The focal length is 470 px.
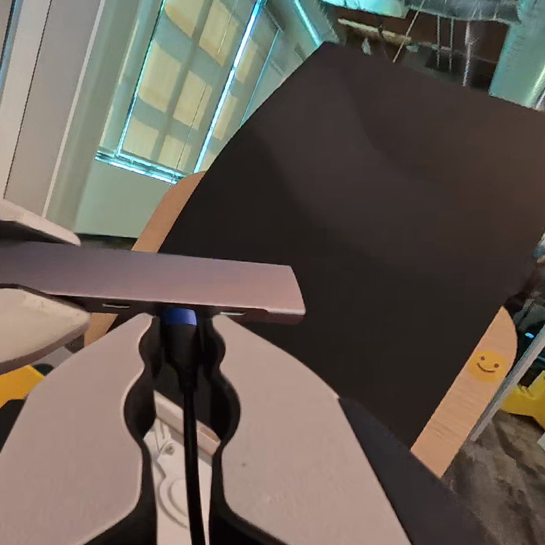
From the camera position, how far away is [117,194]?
4.542 meters

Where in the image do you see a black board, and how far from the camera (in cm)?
[385, 241], 45.0 cm

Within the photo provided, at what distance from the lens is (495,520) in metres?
2.573

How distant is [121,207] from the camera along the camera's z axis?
15.460 ft

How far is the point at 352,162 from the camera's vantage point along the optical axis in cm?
49.5

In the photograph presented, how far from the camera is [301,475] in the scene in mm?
76

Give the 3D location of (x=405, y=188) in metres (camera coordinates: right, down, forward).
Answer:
(0.114, -0.071, 0.478)

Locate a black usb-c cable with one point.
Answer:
(195, 482)

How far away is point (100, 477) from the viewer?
0.069m

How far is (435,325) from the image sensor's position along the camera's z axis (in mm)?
411

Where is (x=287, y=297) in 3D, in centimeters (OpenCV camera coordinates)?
(0.3, 0.9, 15.0)

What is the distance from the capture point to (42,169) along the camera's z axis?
3218 millimetres
